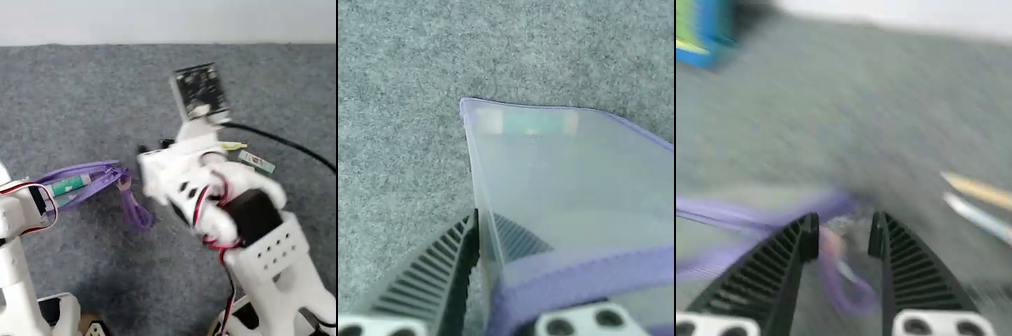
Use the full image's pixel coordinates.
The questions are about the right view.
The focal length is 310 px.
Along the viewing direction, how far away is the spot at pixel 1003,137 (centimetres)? 34.2 centimetres
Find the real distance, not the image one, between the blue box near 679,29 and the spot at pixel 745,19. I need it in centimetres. 11.0 centimetres
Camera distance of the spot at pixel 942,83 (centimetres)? 39.6 centimetres
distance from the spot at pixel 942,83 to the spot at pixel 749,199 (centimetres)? 27.4 centimetres
